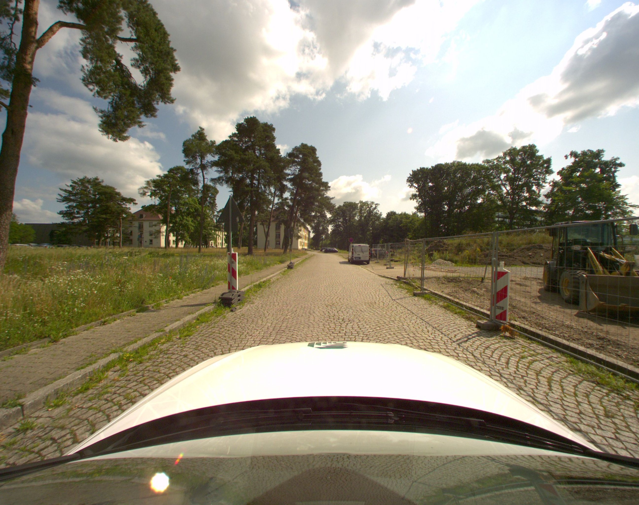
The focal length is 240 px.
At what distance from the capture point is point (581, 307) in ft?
20.3

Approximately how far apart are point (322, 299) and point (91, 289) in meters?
5.25

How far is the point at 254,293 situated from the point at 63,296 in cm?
445

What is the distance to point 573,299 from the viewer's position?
6.84 metres

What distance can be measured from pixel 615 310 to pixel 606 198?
56.8 metres

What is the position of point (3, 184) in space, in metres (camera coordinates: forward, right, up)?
(9.30, -12.47, 2.56)

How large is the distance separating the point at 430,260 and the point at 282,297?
18477 mm

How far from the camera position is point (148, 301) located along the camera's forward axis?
5867mm

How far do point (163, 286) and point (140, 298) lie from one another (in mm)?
895

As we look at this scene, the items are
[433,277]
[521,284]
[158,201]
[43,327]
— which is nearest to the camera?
[43,327]

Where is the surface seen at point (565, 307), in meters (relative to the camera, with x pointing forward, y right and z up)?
(6.39, 6.45, -1.50)

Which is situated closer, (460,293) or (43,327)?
(43,327)

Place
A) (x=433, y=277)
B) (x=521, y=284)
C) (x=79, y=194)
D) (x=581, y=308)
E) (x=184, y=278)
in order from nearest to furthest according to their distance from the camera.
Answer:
(x=581, y=308)
(x=184, y=278)
(x=521, y=284)
(x=433, y=277)
(x=79, y=194)

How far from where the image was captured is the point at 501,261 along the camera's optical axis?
69.1 feet

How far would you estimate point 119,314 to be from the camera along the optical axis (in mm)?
4880

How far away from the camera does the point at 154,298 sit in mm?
6066

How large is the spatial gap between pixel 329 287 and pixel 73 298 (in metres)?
6.83

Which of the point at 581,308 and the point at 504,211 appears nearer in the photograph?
the point at 581,308

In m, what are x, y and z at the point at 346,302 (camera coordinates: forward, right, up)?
(6.60, 0.62, -1.41)

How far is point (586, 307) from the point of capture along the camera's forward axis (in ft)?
19.8

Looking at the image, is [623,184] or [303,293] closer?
[303,293]

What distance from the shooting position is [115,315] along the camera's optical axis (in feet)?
15.6

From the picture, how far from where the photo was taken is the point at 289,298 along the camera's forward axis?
737cm
